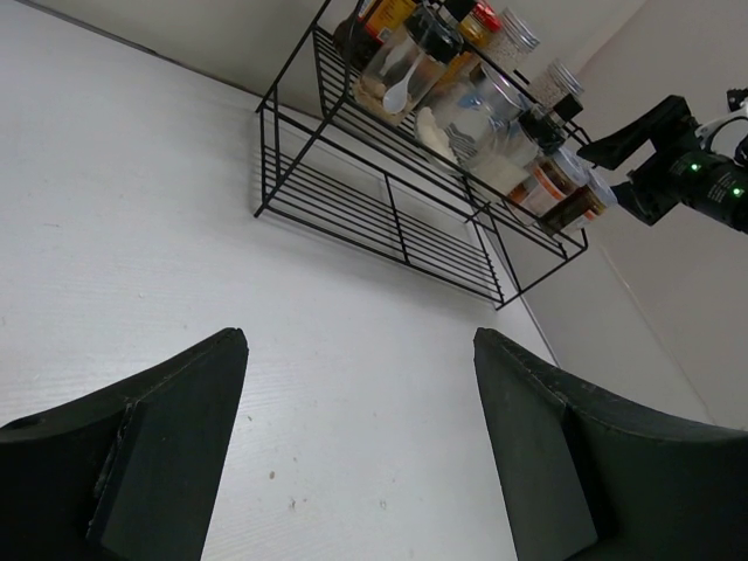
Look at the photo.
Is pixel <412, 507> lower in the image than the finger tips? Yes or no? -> Yes
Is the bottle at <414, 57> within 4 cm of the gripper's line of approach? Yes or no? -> No
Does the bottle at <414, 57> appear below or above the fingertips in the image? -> Above
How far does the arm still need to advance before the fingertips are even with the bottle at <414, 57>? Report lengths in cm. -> About 36.1 cm
